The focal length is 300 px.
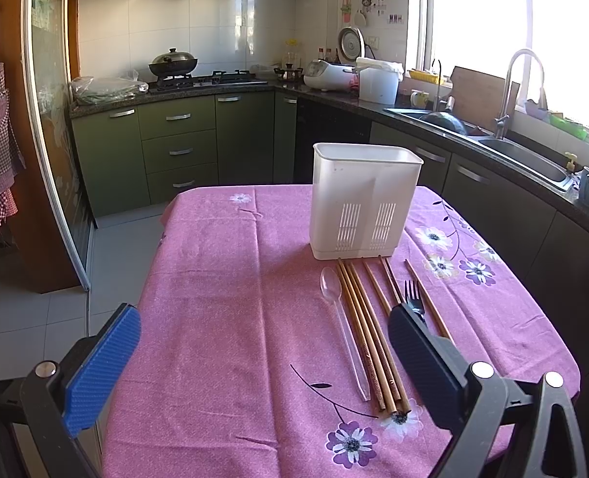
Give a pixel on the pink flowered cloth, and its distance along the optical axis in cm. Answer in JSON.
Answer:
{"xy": [227, 319], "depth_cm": 33.2}

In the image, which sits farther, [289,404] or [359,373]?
[359,373]

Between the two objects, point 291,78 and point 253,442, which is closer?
point 253,442

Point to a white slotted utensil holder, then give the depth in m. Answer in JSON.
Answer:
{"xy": [365, 200], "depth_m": 0.379}

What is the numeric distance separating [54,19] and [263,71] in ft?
5.15

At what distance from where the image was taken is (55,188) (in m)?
0.93

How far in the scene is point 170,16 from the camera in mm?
1557

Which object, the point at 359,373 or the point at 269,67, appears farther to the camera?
the point at 269,67

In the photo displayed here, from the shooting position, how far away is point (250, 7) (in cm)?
180.1

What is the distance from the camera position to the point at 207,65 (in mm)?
1903

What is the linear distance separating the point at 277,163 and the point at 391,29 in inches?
46.90

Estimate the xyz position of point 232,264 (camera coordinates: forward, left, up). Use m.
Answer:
(0.412, 0.086, -0.036)

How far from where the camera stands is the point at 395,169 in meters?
0.36

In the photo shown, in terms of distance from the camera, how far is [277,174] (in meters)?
2.04

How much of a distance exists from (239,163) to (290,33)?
1272 millimetres

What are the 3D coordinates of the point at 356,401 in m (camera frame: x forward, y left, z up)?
(0.257, -0.063, -0.158)

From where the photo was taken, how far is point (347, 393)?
26.4 cm

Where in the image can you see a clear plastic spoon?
(342,329)

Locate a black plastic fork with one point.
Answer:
(415,299)

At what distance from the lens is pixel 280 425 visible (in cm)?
23.2

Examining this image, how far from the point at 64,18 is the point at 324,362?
2065 mm
